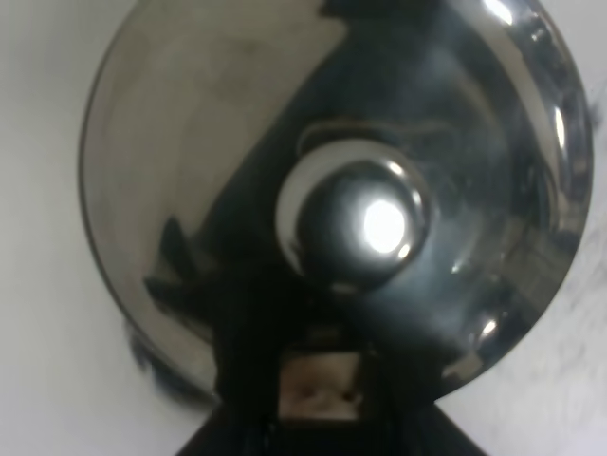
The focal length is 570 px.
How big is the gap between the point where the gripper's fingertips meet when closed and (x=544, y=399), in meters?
0.176

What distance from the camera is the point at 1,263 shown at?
26.9cm

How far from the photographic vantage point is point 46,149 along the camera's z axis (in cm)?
26.0

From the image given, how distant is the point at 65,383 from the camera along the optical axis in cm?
27.7

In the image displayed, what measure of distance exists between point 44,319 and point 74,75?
11.3 centimetres

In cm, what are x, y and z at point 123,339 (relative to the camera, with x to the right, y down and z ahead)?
(-8.7, 5.0, 27.1)

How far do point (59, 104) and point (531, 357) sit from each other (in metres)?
0.238

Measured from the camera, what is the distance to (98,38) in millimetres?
252

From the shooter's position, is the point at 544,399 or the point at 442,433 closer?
the point at 442,433

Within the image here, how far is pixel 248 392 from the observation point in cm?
10.0

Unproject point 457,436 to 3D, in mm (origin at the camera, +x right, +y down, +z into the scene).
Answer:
(23, 31, 87)

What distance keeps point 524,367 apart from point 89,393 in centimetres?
20.2

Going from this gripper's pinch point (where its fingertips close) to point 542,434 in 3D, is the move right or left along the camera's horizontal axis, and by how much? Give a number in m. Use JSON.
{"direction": "right", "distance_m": 0.102}

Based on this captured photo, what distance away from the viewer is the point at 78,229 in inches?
10.40

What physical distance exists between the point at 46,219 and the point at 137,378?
8.5 centimetres

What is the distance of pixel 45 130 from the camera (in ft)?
0.849

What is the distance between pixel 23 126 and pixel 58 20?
49 millimetres

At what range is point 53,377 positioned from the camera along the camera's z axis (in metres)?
0.277

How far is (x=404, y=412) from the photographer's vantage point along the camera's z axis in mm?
97

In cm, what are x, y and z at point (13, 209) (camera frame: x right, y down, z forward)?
(-13.4, -1.0, 26.5)

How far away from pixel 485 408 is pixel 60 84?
0.781 ft

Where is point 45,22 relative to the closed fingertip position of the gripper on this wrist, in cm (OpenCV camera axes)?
(-11.8, -12.1, 12.9)

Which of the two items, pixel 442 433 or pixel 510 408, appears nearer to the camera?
pixel 442 433

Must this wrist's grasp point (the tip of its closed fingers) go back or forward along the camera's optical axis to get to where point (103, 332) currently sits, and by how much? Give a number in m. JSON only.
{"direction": "forward", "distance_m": 0.148}
